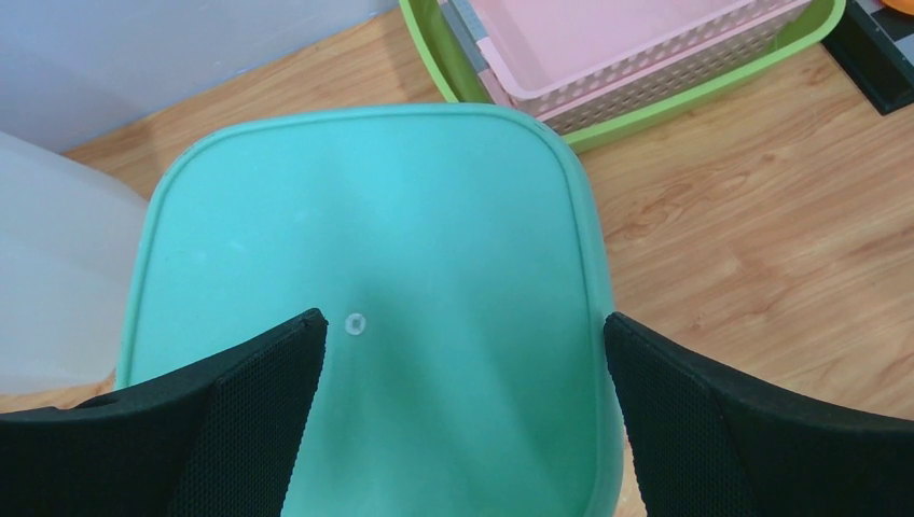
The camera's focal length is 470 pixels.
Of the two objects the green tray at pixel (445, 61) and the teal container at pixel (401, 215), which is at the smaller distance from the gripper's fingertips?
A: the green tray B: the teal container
B
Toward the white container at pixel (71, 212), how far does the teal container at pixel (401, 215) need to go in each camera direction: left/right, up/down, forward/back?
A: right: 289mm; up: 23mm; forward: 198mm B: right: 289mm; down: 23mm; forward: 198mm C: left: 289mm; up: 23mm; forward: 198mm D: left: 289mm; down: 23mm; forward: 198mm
C
